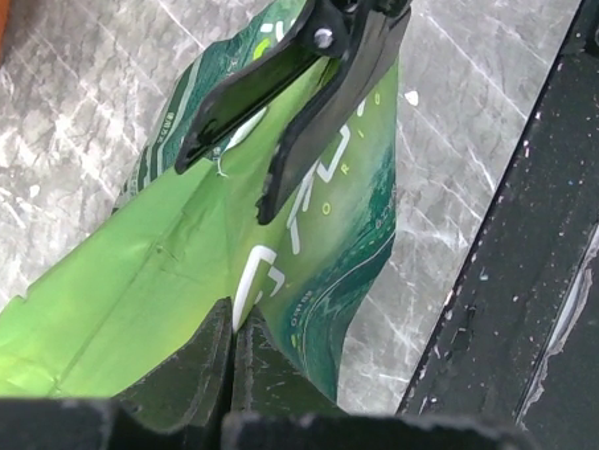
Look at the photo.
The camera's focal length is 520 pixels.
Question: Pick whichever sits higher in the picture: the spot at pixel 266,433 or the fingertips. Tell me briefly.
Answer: The fingertips are higher in the picture.

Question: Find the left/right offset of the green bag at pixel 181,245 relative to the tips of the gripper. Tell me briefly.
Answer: About 2.2 cm to the left.

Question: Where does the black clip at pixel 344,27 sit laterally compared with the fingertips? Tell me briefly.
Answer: 2.3 cm to the right or so.

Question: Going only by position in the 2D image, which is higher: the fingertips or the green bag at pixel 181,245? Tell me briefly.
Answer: In the 2D image, the green bag at pixel 181,245 appears higher than the fingertips.

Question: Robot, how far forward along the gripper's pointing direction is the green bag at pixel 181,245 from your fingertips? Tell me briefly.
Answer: Approx. 3.3 cm.

